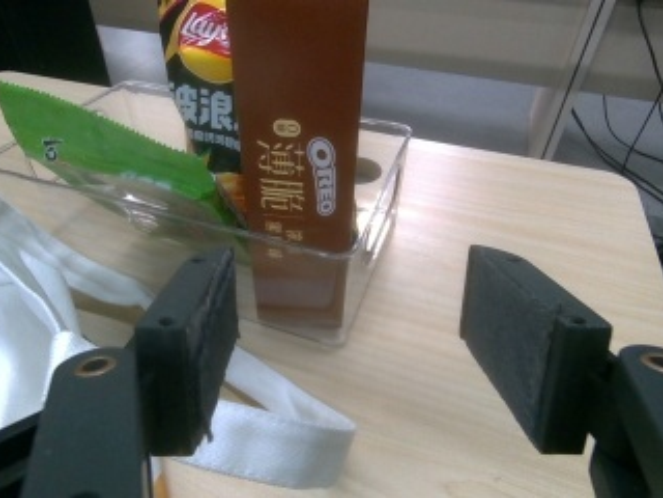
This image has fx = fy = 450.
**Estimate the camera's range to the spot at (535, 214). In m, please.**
0.387 metres or so.

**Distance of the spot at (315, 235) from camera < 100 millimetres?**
No.

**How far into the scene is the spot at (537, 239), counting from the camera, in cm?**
Maybe 36.2 centimetres.

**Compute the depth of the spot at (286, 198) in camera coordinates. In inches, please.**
About 8.5 inches from the camera.

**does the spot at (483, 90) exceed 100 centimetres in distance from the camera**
Yes.

